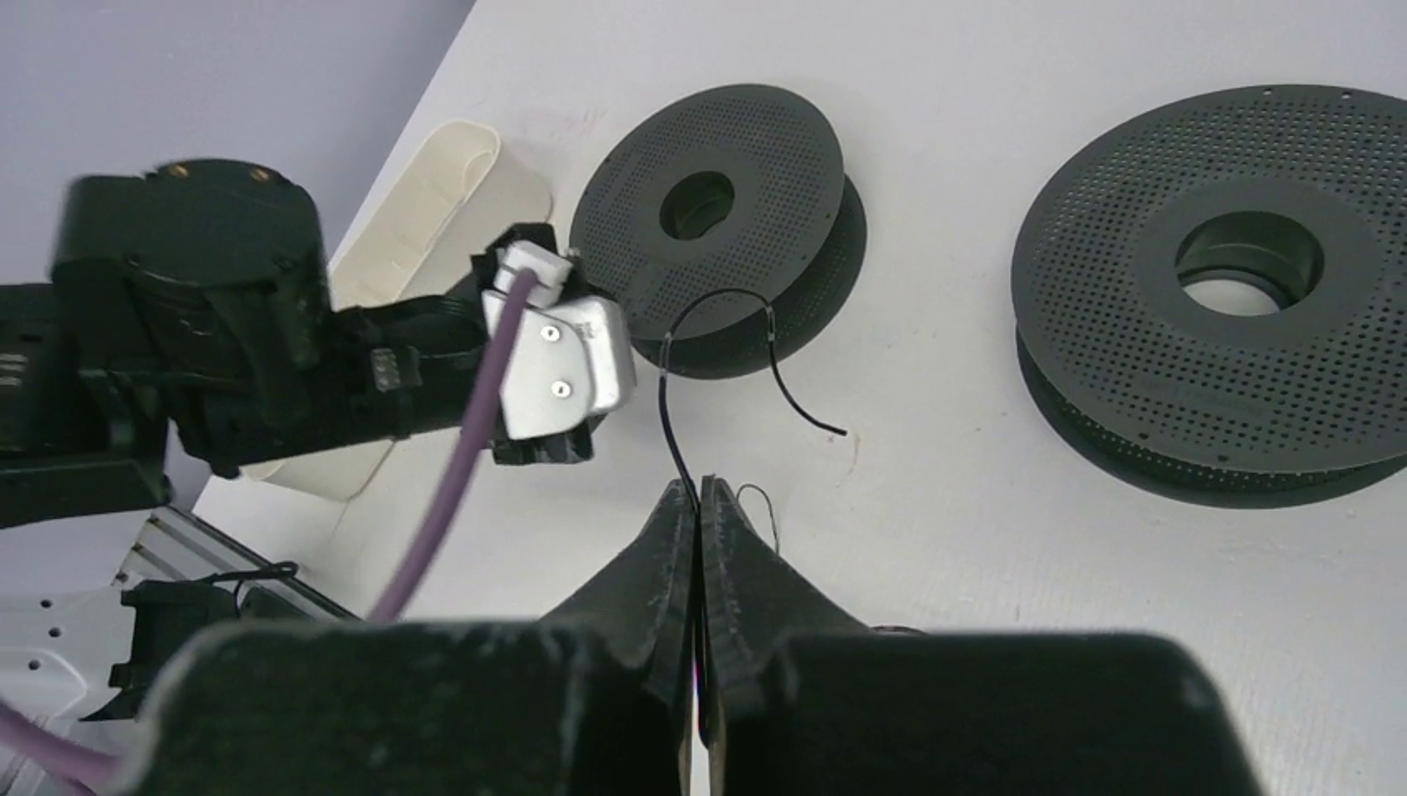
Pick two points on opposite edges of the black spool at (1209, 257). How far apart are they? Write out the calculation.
Real span ≈ 20.4 cm
Edges: (1209, 95), (1209, 503)
Span in pixels = 503 - 95 = 408 px
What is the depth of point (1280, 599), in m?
0.323
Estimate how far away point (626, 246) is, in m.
0.485
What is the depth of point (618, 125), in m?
0.645
